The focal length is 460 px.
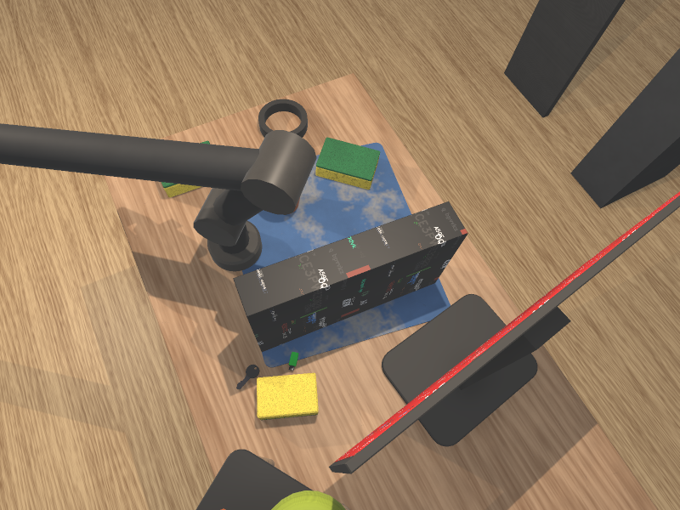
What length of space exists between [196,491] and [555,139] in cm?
191.0

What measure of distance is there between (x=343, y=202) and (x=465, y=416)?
0.429 meters

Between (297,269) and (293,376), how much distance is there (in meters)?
0.192

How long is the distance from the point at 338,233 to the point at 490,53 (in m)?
1.777

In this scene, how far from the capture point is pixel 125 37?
2092 mm

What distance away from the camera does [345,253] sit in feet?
2.017

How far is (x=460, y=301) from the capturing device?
0.791m

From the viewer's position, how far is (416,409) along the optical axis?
1.104 ft

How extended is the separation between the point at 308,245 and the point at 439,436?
1.257 ft

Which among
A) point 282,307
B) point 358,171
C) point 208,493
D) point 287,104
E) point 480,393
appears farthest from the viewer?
point 287,104

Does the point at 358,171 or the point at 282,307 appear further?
the point at 358,171

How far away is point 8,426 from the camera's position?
138.2cm

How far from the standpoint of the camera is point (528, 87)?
2.029m

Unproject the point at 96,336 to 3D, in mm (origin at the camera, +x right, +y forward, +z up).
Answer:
(-804, 1511, -268)

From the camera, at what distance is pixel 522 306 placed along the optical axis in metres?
1.642

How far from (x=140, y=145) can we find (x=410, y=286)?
45.6cm

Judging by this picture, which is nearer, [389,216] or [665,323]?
[389,216]

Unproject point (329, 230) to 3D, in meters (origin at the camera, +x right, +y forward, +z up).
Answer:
(-0.020, 0.843, 0.045)

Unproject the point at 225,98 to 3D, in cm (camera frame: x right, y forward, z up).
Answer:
(-49.3, 197.4, 67.6)

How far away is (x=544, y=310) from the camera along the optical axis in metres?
0.375

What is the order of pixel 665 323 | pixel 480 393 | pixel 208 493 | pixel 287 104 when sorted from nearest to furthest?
pixel 208 493
pixel 480 393
pixel 287 104
pixel 665 323

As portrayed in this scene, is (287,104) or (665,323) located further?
(665,323)

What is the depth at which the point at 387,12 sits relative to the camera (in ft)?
7.433
